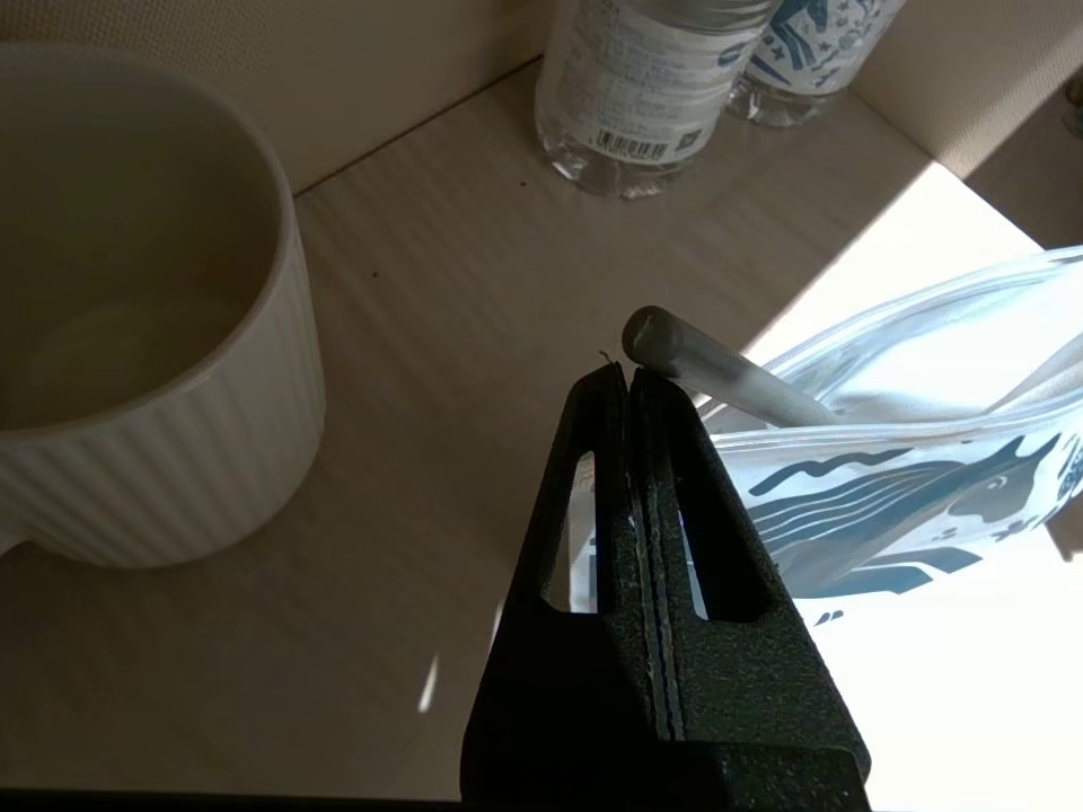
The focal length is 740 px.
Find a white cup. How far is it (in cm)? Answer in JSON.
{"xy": [81, 379], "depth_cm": 20.7}
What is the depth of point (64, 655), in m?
0.182
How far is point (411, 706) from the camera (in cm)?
19.4
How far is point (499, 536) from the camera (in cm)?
21.7
